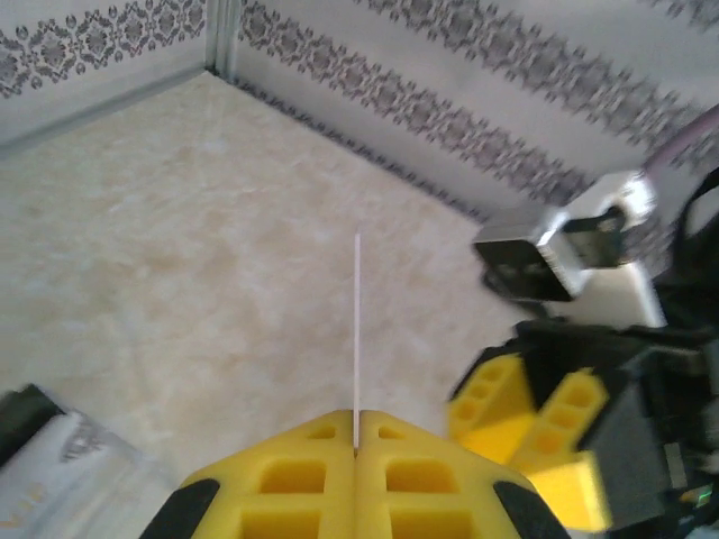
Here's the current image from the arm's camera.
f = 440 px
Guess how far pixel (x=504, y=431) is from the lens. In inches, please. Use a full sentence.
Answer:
Pixel (x=504, y=431) is at a depth of 8.1 in.
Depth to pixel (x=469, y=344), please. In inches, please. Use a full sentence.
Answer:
Seen from the camera, pixel (x=469, y=344) lies at a depth of 19.6 in.
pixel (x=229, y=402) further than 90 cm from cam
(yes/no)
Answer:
no
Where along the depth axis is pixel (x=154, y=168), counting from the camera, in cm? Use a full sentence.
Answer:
In this image, the depth of pixel (x=154, y=168) is roughly 53.2 cm.
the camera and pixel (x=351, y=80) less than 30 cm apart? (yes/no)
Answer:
no
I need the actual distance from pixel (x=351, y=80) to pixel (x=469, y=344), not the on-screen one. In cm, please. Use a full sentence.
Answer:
As the crow flies, pixel (x=351, y=80) to pixel (x=469, y=344) is 44.3 cm.
